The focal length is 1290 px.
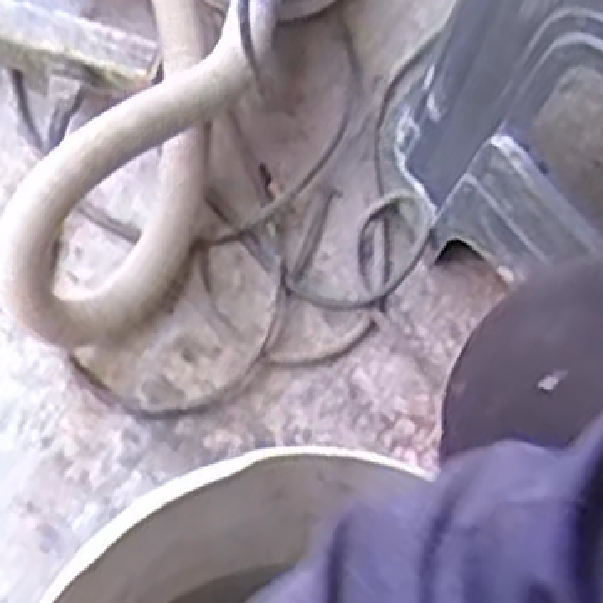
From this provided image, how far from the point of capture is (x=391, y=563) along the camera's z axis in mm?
385

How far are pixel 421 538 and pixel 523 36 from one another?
404mm

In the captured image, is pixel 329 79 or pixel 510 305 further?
pixel 329 79

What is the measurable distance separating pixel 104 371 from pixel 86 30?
0.235 metres

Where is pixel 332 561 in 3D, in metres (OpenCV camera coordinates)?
(0.009, 0.080, 0.394)

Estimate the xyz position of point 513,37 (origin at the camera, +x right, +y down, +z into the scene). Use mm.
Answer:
(118, -147, 722)

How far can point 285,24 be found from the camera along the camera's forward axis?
929mm

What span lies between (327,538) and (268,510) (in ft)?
0.753

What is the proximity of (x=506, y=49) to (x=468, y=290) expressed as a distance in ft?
0.675

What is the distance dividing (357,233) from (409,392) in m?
0.120

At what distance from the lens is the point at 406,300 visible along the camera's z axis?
35.12 inches

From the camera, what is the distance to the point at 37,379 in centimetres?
84.9

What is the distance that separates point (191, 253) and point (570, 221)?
26.7cm

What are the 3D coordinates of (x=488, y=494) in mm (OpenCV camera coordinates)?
(54, 56, 372)

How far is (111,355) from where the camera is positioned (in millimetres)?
855

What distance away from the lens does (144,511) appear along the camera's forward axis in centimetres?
55.0

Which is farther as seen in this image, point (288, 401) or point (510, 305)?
point (288, 401)

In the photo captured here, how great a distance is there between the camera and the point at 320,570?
0.390m

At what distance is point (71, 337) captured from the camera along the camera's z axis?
0.806m

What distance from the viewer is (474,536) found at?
0.364 meters
